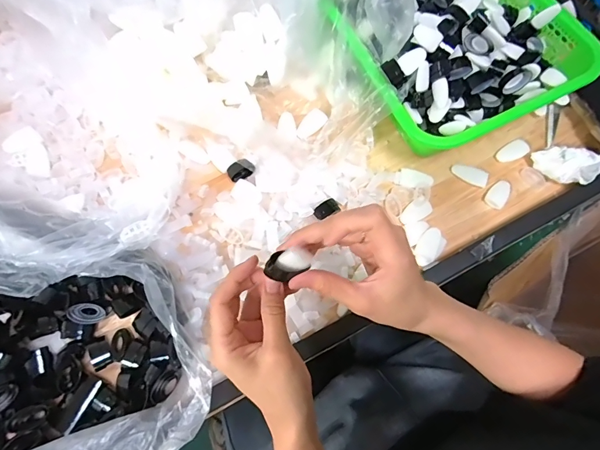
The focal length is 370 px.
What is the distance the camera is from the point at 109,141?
497 mm

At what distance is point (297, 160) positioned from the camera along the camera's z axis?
0.491 m

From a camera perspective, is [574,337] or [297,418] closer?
[297,418]

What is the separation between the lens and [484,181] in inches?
19.08

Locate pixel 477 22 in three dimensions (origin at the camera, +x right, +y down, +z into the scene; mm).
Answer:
(216, -247, 457)

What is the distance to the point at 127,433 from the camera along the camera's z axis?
34.1 centimetres

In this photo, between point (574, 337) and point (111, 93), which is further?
point (574, 337)

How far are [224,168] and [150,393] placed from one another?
273mm

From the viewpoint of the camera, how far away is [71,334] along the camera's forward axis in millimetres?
398

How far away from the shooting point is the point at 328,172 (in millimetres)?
479

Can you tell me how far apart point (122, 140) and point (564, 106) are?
2.011 ft

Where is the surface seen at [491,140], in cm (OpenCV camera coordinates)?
(27.0, -11.8, 52.7)

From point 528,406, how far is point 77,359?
44.2cm

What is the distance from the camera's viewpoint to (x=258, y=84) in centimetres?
51.7

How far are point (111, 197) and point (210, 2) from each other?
28.2 centimetres

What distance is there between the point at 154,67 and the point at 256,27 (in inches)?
5.66

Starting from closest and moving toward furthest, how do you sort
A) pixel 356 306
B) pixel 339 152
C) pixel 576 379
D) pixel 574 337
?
pixel 356 306 → pixel 576 379 → pixel 339 152 → pixel 574 337

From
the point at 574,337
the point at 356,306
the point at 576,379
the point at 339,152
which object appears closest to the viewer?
the point at 356,306

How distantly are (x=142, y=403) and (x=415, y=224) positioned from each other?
0.352 meters

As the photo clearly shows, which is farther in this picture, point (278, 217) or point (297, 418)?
point (278, 217)

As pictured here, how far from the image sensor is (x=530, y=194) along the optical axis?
19.17 inches

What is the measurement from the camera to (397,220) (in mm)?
460

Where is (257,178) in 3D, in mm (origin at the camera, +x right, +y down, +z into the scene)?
(-53, -59, 474)
